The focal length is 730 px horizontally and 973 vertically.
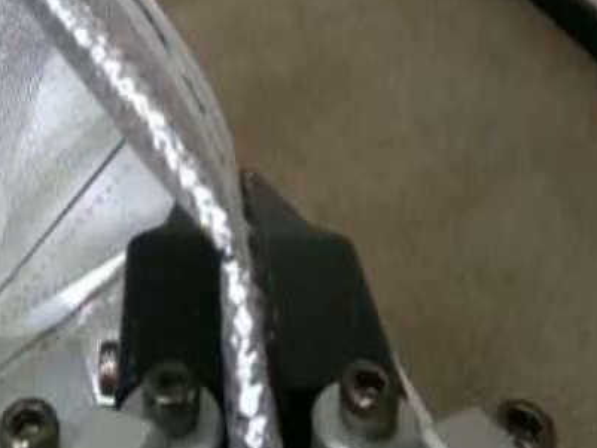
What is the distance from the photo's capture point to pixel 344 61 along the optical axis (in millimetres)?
1065

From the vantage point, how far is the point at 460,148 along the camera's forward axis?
3.214 feet

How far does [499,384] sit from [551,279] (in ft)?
0.454

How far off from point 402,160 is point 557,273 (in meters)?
0.207

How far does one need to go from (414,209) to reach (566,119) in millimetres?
250

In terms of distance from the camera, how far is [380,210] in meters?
0.914

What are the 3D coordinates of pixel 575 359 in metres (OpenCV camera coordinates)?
(0.283, 0.105, 0.816)

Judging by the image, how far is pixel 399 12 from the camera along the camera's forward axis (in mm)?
1134

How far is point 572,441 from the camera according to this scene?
763 millimetres

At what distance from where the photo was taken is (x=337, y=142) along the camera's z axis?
38.46 inches

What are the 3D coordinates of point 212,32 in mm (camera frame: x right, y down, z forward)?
(-134, -222, 1096)

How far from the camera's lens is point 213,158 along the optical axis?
114mm

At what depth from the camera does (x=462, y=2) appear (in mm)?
1150

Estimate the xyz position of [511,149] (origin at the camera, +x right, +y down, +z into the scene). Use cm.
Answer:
(26.7, -7.3, 98.4)

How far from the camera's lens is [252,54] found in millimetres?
1073
